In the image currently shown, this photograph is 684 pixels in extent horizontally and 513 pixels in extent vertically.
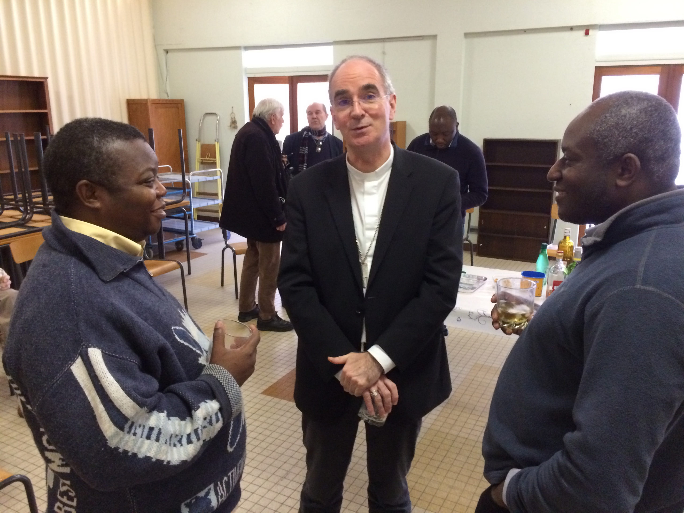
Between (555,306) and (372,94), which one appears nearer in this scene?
(555,306)

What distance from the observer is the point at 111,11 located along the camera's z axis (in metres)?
7.02

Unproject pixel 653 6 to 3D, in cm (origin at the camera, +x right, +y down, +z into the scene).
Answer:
(308, -248, 496)

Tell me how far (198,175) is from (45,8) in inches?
110

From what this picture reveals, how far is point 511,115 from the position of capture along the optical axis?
5.83 m

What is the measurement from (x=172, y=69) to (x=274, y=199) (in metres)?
5.59

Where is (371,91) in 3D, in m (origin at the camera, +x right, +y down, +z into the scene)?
(0.08, -0.46, 1.40)

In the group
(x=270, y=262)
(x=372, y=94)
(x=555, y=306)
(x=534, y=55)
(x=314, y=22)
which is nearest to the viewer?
(x=555, y=306)

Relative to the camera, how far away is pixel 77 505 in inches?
35.8

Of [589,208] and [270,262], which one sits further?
[270,262]

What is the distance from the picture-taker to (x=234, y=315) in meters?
4.01

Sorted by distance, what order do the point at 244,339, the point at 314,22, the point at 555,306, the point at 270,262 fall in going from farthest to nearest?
1. the point at 314,22
2. the point at 270,262
3. the point at 244,339
4. the point at 555,306

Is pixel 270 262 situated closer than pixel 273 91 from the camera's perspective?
Yes

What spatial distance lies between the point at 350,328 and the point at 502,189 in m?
4.88

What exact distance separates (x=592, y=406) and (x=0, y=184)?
3996 millimetres

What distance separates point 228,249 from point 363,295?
4.70 metres

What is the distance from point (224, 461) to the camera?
103 cm

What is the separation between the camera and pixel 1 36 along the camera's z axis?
230 inches

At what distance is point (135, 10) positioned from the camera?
7395 millimetres

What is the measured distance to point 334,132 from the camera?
6.93 m

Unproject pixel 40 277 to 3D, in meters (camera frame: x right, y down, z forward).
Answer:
(-0.49, 0.03, 0.82)

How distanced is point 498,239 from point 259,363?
3.69 m

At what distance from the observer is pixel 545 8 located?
539 cm
